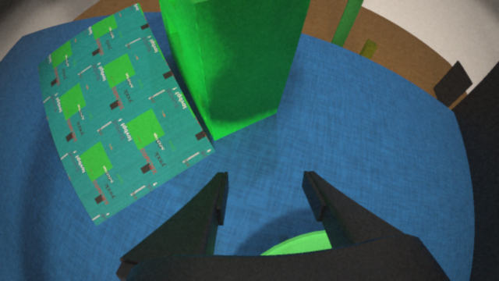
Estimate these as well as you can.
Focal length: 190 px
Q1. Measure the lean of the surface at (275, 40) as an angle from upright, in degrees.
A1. 0

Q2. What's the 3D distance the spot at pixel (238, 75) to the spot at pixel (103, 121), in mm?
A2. 127

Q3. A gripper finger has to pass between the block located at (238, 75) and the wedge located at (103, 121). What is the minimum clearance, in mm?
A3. 5

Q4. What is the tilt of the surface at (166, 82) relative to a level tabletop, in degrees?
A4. 28

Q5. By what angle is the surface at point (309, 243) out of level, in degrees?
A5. 21

